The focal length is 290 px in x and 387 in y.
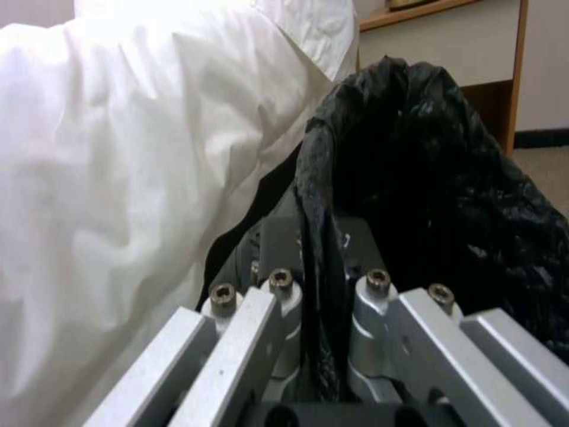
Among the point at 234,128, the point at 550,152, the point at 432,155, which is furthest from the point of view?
the point at 550,152

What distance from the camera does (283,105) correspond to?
50.5 centimetres

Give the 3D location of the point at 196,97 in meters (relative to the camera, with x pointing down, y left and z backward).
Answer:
(-0.105, 0.107, -0.352)

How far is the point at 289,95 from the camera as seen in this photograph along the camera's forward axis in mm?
528

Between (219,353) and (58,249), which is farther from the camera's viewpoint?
(58,249)

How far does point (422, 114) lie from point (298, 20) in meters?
0.437

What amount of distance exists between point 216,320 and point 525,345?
7.4cm

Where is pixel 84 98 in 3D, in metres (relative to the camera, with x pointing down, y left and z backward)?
(-0.076, 0.179, -0.257)

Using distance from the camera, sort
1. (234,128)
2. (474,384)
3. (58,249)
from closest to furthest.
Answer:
1. (474,384)
2. (58,249)
3. (234,128)

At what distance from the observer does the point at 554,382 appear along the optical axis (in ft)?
0.187

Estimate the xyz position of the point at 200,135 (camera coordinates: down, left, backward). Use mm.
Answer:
(-68, 99, -344)

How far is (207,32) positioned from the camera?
39.2 centimetres

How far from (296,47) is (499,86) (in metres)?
0.573

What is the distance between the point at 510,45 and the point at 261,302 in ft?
2.859

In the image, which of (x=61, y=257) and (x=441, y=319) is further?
(x=61, y=257)

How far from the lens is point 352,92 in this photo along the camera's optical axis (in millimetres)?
159

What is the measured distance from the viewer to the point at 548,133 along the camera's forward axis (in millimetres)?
981

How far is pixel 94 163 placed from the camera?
251 mm

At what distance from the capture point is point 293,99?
540mm

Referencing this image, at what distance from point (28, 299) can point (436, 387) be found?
0.264 metres

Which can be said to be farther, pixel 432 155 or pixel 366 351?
pixel 432 155

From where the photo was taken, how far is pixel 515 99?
2.381ft

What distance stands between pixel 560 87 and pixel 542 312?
3.512ft
